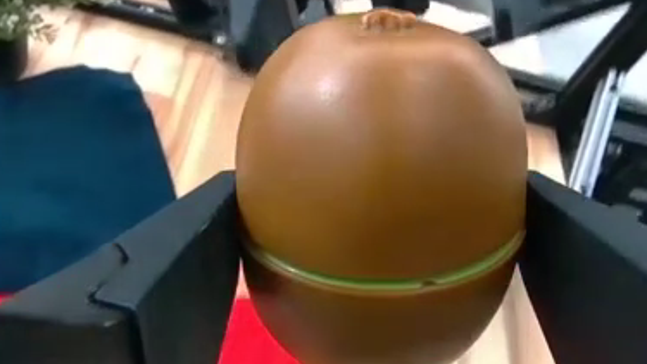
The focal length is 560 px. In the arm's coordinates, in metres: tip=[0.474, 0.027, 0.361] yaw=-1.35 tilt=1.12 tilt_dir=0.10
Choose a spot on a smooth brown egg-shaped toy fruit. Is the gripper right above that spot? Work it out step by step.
Smooth brown egg-shaped toy fruit: pixel (382, 199)
Where the gripper would land: (388, 200)
Offset right in the picture ≈ -0.010 m
Offset up in the picture ≈ -0.017 m
Picture right, in the arm's axes = (cos(yaw), sin(yaw)) = (cos(-1.35), sin(-1.35)) = (0.219, -0.976)
Picture up, in the arm's axes = (-sin(yaw), cos(yaw)) = (0.976, 0.219)
Move = offset right · picture right + offset up · picture up = -0.010 · (0.219, -0.976) + (-0.017) · (0.976, 0.219) = (-0.019, 0.006) m
New position = tip + move = (0.474, 0.027) + (-0.019, 0.006) = (0.455, 0.033) m
Distance to move = √((-0.019)² + 0.006²) = 0.01992 m
Lined up (within 0.02 m)? 0.01992 < 0.02, so yes
